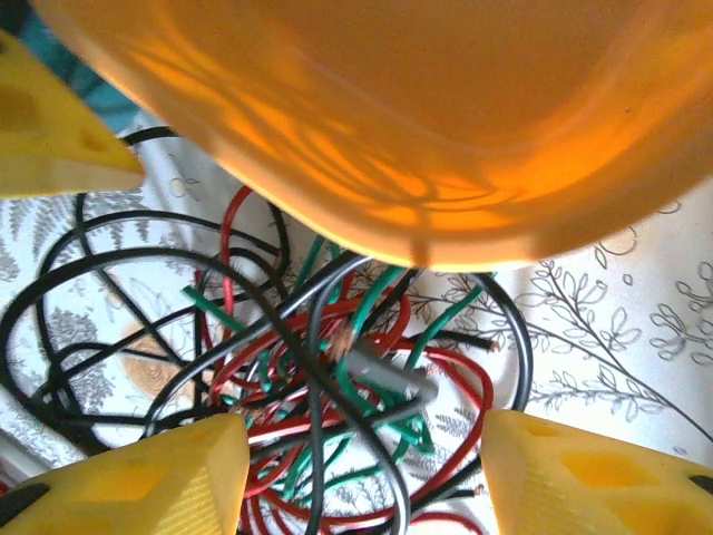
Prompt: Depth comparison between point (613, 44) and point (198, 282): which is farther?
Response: point (198, 282)

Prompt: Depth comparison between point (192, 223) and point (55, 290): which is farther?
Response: point (55, 290)

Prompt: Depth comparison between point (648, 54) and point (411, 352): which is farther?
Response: point (411, 352)

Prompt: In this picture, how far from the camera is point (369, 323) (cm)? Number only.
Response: 13.8

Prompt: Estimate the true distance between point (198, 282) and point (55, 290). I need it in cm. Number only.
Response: 10.6

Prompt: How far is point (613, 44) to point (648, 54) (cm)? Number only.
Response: 0.9

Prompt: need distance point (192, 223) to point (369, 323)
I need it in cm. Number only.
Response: 8.9

